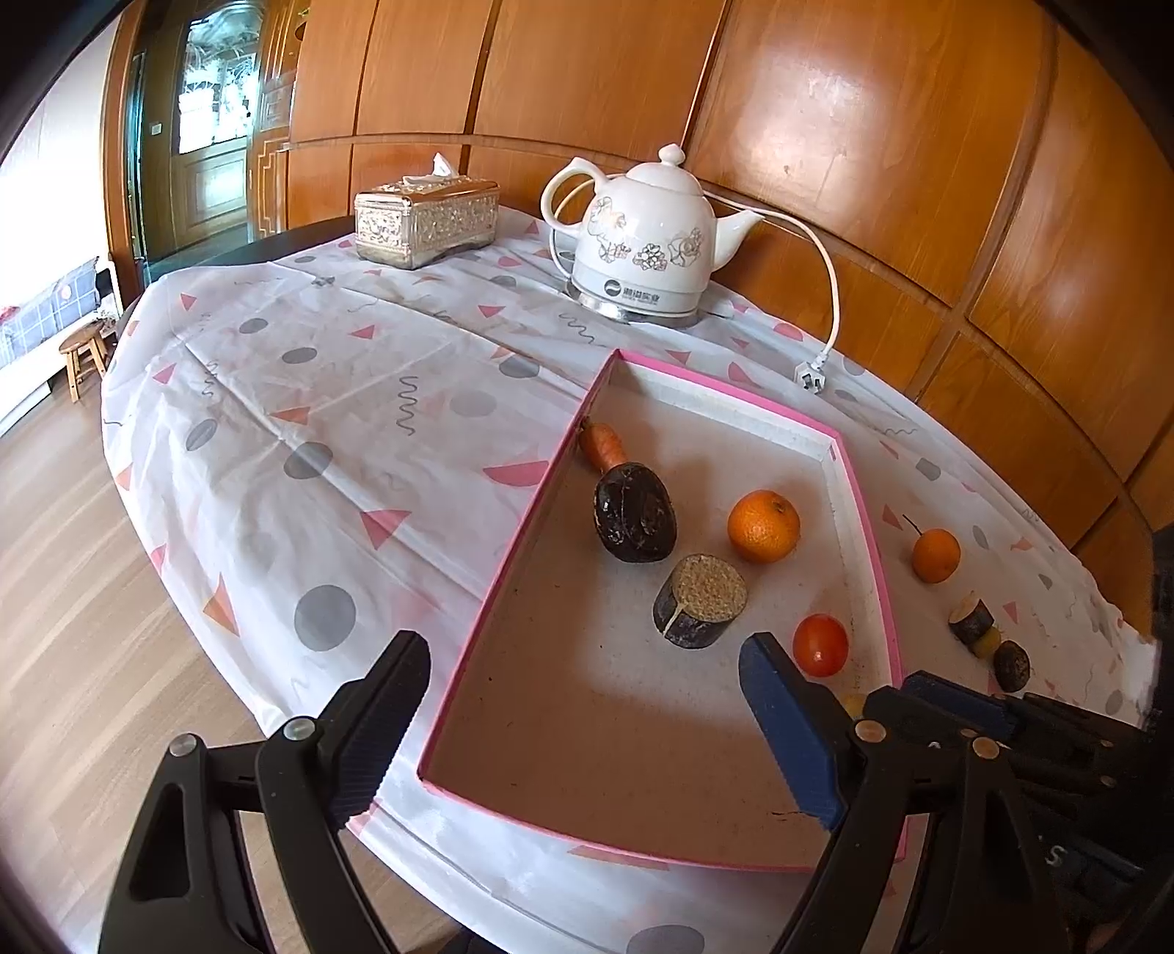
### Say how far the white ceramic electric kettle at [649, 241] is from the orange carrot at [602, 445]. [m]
Roughly 0.258 meters in a straight line.

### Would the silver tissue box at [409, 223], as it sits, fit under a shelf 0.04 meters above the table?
no

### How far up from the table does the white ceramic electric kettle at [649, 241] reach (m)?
Its top is 0.155 meters up.

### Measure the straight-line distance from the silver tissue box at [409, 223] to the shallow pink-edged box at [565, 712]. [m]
0.515 meters or so.

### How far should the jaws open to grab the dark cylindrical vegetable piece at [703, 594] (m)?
About 0.032 meters, judging by the image.

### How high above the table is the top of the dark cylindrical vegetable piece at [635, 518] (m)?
Its top is 0.037 meters up.

